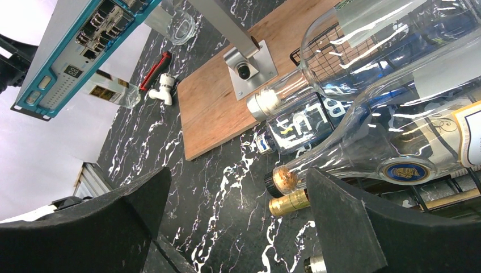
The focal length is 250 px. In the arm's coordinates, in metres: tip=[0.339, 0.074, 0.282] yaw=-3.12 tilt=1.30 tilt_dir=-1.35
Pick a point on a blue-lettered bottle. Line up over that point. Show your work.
Blue-lettered bottle: pixel (295, 128)
Where the gripper would land: (345, 205)
Gap right in the image ~ -0.035 m
Gap up in the image ~ 0.102 m
Image right, in the arm's axes = (cos(yaw), sin(yaw)) = (cos(-3.12), sin(-3.12)) = (-1.000, -0.022)
Image up, in the arm's axes = (-sin(yaw), cos(yaw)) = (0.022, -1.000)
Move = gap right * image right + gap up * image up = -0.035 * (-1.000, -0.022) + 0.102 * (0.022, -1.000) = (0.037, -0.101) m
Goal = tip + move = (0.339, 0.074) + (0.037, -0.101) = (0.376, -0.027) m
Distance to move = sqrt(0.037**2 + (-0.101)**2) = 0.108 m
Lined up already (within 0.02 m)? 0.108 >= 0.02, so no
